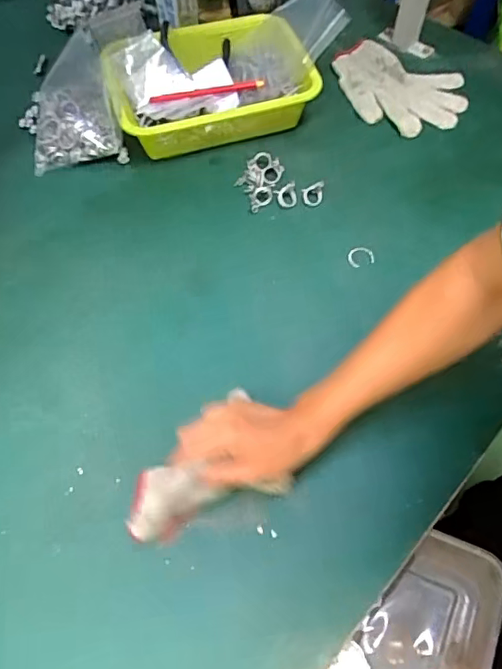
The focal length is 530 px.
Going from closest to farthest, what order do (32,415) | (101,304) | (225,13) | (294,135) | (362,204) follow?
(32,415) < (101,304) < (362,204) < (294,135) < (225,13)

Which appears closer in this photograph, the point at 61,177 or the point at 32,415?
the point at 32,415

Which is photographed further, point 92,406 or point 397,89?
point 397,89

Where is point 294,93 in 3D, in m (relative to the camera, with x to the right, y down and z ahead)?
(0.057, -0.315, 0.689)

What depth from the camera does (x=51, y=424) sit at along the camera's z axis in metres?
0.540

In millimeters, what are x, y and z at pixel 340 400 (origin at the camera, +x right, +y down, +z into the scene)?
(77, 56, 452)

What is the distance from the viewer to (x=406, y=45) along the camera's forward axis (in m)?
0.833

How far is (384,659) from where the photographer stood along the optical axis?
19.86 inches

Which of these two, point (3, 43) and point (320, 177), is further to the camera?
point (3, 43)

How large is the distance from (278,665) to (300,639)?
0.087 ft

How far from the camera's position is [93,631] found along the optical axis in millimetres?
450

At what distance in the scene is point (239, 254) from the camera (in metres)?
0.647

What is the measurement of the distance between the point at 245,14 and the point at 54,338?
0.534 metres

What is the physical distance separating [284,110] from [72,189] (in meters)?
0.302

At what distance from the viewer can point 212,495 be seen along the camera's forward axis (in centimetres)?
47.1

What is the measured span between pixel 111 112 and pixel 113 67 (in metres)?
0.081

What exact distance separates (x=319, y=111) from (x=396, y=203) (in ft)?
0.640

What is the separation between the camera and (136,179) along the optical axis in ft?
2.366

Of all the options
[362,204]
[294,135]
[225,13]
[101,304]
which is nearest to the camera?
[101,304]

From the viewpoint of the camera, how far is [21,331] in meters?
0.598

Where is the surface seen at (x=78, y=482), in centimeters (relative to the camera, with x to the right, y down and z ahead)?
(-16.8, 14.4, 51.3)

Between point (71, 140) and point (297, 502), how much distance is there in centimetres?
54.3

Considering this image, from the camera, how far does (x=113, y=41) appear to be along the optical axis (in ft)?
2.382
